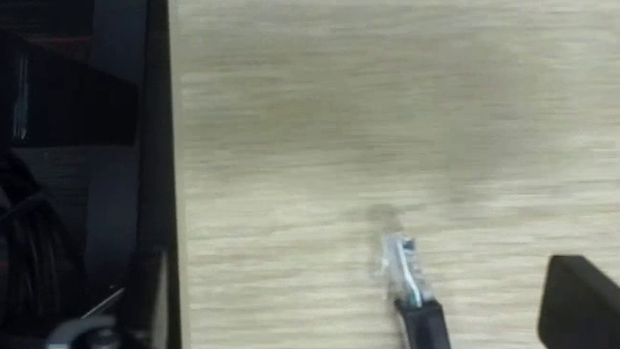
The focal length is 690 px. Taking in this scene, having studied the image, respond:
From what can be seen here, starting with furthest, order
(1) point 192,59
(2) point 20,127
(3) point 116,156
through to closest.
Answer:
(3) point 116,156 → (2) point 20,127 → (1) point 192,59

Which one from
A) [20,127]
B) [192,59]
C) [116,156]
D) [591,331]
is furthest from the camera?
[116,156]

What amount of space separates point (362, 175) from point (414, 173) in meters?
0.01

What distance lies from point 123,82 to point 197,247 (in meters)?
0.60

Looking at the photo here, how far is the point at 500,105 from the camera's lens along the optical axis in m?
0.20

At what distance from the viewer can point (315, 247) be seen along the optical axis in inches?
7.77

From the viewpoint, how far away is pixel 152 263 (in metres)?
0.14

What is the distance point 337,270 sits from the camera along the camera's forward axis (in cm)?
19.8

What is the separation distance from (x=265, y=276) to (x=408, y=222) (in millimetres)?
43

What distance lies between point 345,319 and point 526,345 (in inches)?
2.03

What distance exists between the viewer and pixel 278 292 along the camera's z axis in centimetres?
19.7

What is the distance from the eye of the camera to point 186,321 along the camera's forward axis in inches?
7.62

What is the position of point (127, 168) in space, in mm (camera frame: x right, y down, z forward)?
(-214, -7, 797)

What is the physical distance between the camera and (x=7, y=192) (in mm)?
328

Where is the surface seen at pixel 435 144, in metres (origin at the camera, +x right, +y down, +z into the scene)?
(0.034, -0.008, 0.198)

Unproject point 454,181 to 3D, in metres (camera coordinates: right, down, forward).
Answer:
(0.040, 0.002, 0.199)

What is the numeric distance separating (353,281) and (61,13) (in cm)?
83.0

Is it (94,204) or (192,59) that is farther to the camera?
(94,204)

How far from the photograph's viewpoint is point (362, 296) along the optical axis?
19.9cm

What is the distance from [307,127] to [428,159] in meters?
0.04

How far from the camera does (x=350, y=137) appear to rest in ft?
0.64

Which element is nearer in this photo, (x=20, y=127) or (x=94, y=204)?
(x=20, y=127)
